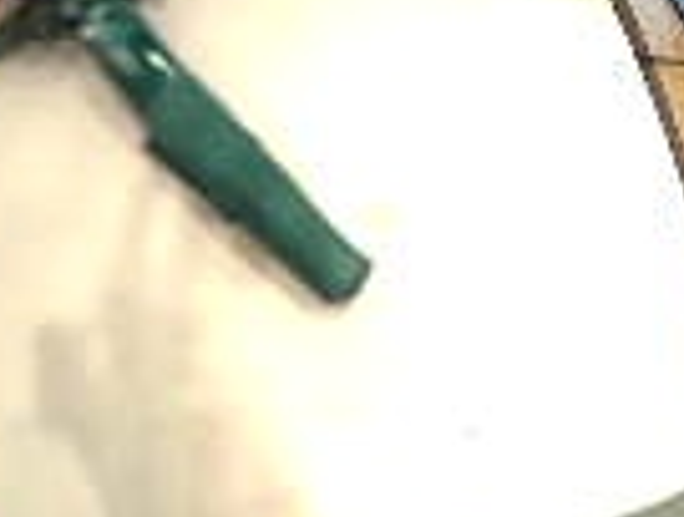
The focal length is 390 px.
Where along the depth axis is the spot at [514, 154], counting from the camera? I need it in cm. Somewhere near 17.9 cm.
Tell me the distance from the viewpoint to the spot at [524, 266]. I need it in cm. Close to 16.1 cm.
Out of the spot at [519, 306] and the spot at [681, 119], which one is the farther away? The spot at [681, 119] is the farther one.
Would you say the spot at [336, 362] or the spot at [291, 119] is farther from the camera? The spot at [291, 119].
